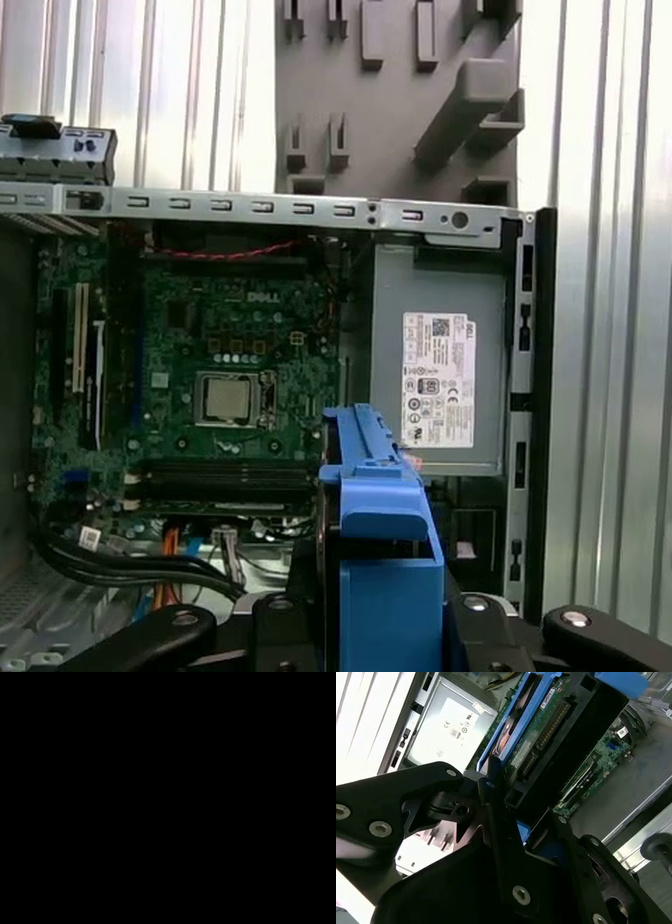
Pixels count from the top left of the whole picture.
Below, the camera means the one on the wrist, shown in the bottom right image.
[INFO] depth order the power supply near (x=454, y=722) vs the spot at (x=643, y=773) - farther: The spot at (x=643, y=773).
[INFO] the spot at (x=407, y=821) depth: 9.4 cm.
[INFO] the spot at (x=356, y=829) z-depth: 6.4 cm.
